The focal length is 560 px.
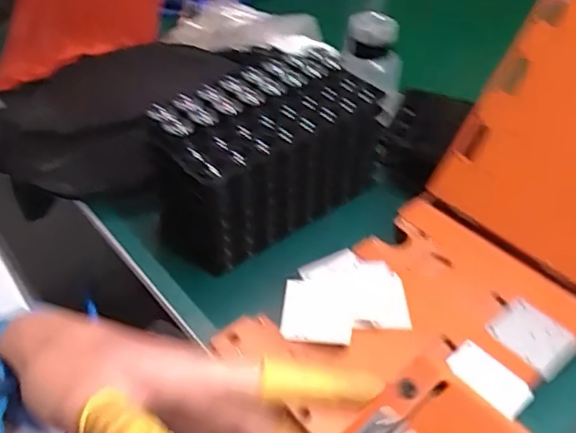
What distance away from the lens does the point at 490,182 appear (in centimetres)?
46.3

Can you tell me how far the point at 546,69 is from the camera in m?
0.448

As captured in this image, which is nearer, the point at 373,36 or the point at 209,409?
the point at 209,409

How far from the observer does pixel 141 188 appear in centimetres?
51.9

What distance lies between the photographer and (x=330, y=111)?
0.477 m

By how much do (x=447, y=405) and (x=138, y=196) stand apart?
378 millimetres

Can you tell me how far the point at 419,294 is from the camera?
43.9cm

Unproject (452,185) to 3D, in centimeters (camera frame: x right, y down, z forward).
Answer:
(14.0, -2.7, 47.7)

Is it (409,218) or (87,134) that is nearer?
(409,218)

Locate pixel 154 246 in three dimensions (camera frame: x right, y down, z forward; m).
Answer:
(-0.120, 0.027, 0.505)

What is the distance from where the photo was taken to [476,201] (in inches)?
18.34

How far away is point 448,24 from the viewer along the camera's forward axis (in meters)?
0.990

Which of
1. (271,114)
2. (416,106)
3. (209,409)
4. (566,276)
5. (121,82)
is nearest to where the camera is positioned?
(209,409)

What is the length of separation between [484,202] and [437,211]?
4.0 cm

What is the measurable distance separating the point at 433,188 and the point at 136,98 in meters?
0.362

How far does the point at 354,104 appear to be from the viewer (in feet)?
1.575

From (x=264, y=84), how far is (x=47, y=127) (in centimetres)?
25.2

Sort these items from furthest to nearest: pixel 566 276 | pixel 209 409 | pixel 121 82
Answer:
pixel 121 82 → pixel 566 276 → pixel 209 409

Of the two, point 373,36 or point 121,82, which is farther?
point 121,82

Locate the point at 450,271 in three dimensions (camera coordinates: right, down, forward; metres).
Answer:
(0.129, 0.044, 0.445)

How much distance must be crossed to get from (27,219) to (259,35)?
1.217 feet

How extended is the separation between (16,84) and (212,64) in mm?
239

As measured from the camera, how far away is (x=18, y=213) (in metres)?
0.690
